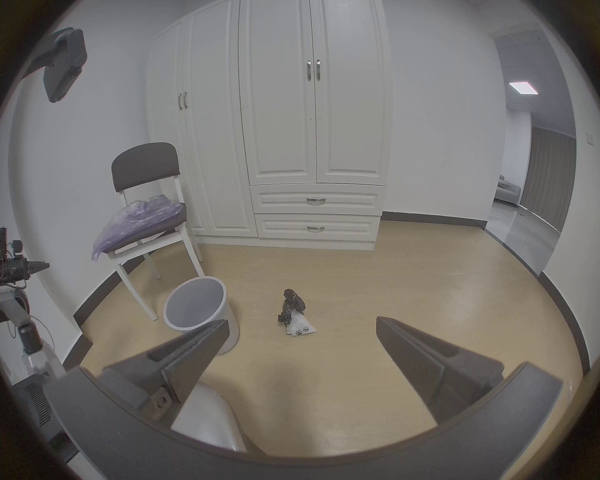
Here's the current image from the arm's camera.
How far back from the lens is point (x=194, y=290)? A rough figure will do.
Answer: Approx. 538 millimeters.
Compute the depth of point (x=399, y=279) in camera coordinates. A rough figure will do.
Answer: Approx. 810 millimeters.
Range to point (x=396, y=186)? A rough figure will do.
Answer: Approx. 1316 millimeters.
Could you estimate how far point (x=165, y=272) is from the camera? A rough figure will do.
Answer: Approx. 914 millimeters.
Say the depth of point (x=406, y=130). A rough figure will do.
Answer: Approx. 1051 millimeters.
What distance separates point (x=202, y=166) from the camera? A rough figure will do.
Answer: Approx. 885 millimeters.
